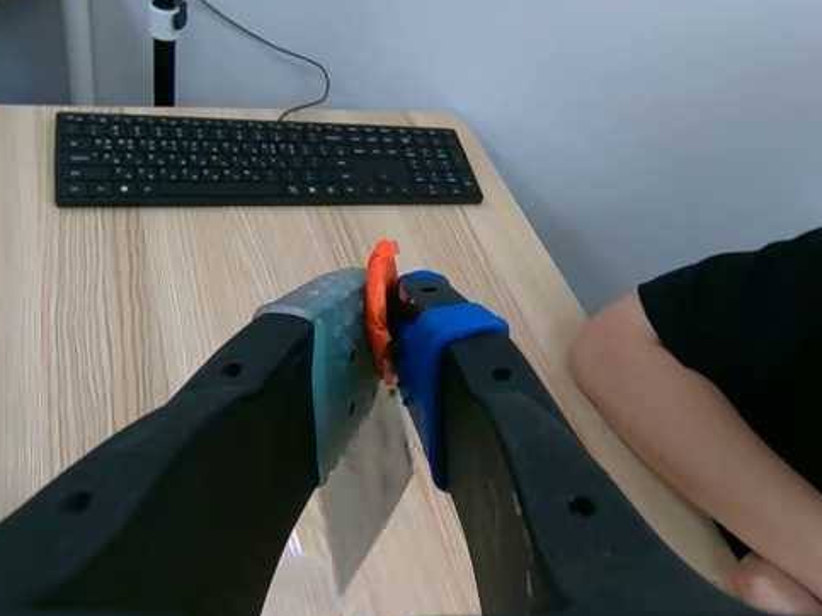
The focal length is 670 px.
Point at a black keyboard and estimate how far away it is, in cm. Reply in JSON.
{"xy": [113, 157], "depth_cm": 60.4}
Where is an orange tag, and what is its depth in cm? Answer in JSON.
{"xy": [382, 262], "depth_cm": 12.7}
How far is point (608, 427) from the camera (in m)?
0.58
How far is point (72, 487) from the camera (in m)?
0.07
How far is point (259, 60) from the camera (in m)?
0.88
